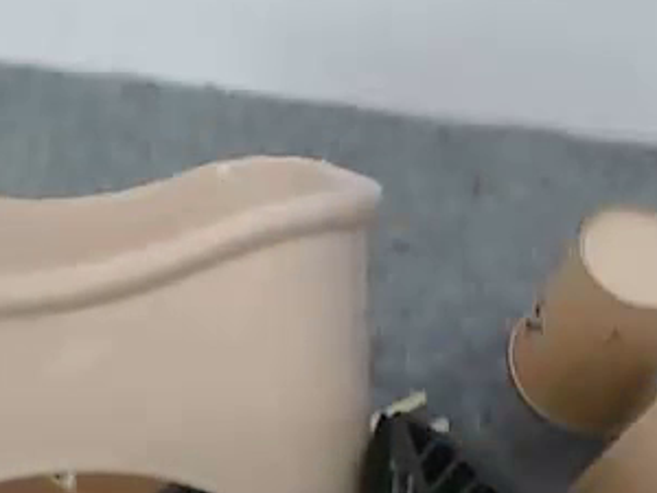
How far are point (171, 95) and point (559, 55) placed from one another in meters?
0.23

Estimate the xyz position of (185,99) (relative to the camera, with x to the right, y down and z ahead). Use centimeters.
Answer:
(-8.6, -8.9, 61.0)

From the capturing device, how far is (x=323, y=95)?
63.4 centimetres

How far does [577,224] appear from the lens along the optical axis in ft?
1.81

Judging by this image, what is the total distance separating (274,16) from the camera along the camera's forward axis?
0.60 meters

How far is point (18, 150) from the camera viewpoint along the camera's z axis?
58.2cm

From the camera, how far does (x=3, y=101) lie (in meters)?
0.61

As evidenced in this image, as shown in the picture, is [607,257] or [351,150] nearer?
[607,257]

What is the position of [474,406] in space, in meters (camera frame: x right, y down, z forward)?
(0.070, 0.077, 0.474)

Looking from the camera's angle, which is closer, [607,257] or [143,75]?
[607,257]

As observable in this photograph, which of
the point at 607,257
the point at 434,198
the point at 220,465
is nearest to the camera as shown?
the point at 220,465

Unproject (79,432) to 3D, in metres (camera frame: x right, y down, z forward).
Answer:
(-0.028, 0.021, 0.115)

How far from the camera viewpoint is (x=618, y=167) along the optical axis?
578 millimetres

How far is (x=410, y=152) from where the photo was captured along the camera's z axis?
58.4 centimetres

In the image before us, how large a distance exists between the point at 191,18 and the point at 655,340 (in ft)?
1.11

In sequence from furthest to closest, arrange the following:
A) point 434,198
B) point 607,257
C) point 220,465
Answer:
point 434,198 → point 607,257 → point 220,465

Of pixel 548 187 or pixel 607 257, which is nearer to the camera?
pixel 607 257

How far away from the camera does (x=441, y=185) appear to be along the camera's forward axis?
1.862 ft

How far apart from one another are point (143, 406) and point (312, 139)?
1.580 feet

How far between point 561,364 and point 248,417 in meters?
0.35

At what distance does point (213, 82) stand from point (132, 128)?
0.07m

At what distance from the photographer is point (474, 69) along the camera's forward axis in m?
0.60

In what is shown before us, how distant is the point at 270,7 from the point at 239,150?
86 millimetres
